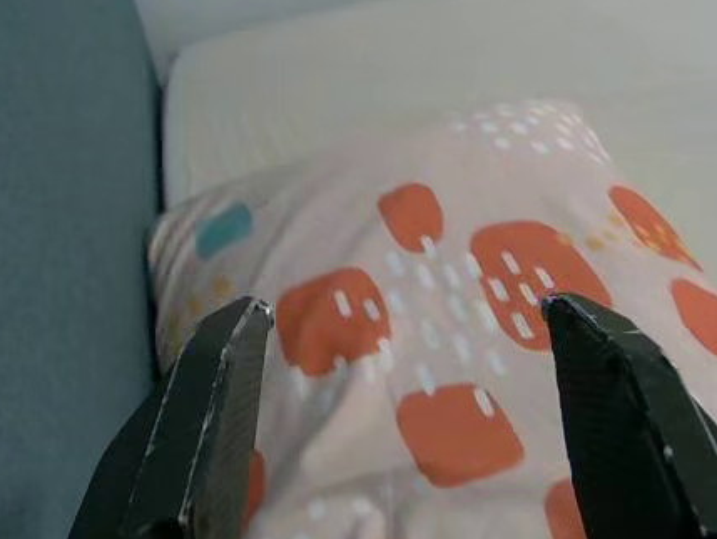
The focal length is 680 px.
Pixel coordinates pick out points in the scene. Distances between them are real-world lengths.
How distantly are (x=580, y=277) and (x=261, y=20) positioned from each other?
0.621 m

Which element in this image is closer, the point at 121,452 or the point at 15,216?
the point at 121,452

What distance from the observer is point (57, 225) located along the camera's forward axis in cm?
31.5

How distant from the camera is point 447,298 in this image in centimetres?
37.5

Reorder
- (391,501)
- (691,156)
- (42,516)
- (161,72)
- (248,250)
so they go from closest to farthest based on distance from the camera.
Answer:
(42,516) < (391,501) < (248,250) < (691,156) < (161,72)

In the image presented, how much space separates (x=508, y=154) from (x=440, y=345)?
0.168 m

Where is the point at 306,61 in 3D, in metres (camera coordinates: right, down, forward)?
(-0.062, -0.245, 0.784)

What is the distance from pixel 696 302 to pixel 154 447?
36.2 cm

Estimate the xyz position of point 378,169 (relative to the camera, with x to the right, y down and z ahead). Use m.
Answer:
(0.013, -0.069, 0.460)

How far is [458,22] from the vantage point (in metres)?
0.807

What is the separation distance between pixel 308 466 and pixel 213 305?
0.464 ft

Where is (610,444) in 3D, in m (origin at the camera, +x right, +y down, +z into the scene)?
(0.032, 0.022, 0.086)

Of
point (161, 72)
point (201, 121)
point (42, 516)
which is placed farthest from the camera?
point (161, 72)

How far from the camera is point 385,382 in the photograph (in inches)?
13.57

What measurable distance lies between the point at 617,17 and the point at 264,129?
0.443 m

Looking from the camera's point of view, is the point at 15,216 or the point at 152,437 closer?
the point at 152,437

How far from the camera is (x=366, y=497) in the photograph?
12.22 inches

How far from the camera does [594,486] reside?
9.2 cm

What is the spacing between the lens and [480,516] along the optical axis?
298mm

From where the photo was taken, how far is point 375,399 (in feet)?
1.113

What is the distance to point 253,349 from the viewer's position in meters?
0.102

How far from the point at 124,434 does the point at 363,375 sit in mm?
274

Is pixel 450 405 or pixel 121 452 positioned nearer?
pixel 121 452
